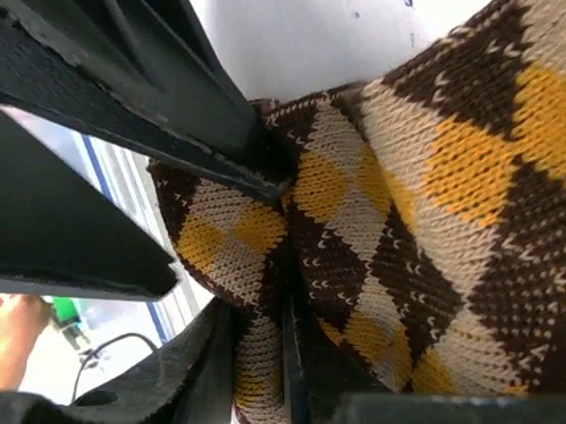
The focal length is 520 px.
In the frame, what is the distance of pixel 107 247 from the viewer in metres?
0.130

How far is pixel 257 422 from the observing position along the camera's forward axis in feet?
0.426

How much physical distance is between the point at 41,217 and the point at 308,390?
0.081 meters

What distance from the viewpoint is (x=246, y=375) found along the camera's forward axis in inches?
5.00

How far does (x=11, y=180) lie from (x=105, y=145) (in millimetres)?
169

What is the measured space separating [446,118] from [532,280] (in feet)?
0.084

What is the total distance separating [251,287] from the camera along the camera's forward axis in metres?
0.123

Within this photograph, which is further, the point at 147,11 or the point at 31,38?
the point at 147,11

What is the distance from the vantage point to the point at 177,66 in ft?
0.330

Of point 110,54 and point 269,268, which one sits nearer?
point 110,54

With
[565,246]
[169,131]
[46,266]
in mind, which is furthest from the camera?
[46,266]

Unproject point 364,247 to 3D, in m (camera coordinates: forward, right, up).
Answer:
(0.106, 0.017, -0.007)

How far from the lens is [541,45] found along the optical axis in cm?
6.4

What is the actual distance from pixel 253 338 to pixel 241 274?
0.017 metres

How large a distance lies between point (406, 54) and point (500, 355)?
55mm

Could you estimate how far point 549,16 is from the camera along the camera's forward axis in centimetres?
6.2

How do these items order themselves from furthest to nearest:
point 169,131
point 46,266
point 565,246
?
point 46,266
point 169,131
point 565,246

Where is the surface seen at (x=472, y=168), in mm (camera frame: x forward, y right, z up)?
(74, 27, 6)

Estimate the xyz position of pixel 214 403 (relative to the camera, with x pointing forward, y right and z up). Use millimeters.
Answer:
(94, -13, -35)

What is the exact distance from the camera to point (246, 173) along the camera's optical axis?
0.348ft

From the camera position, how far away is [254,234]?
0.123 metres

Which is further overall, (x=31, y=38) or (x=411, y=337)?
(x=411, y=337)

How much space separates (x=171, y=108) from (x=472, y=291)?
0.058 m
